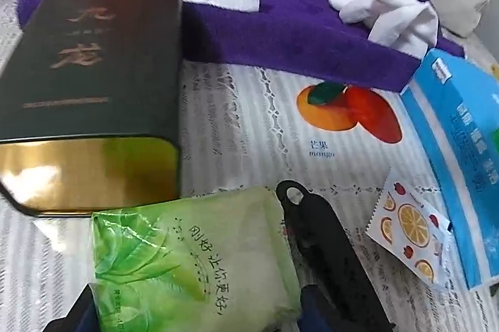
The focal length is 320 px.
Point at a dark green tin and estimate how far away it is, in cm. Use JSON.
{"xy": [88, 90], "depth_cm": 9.9}
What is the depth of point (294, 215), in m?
0.149
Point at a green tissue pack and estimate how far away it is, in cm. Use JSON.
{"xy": [192, 277], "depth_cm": 10.6}
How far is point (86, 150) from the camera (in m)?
0.098
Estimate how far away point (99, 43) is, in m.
0.110
